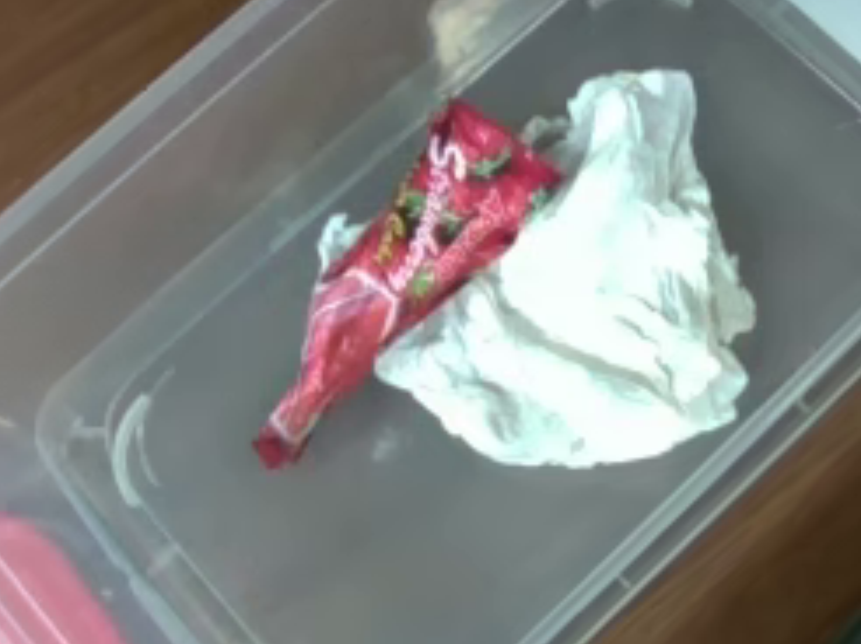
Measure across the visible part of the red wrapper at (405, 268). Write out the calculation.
Physical span ≈ 13.6 cm
Opposite edges: (262, 457), (508, 135)
Span in pixels = sqrt((508 - 262)^2 + (457 - 135)^2) = 405 px
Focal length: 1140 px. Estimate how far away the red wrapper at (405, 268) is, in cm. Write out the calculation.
Distance = focal length * physical span / span in pixels = 1140 * 13.6 / 405 = 38.3 cm
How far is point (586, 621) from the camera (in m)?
0.373
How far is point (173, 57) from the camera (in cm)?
44.3
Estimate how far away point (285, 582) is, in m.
0.385
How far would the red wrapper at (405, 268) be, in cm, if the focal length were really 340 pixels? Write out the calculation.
Distance = focal length * physical span / span in pixels = 340 * 13.6 / 405 = 11.4 cm
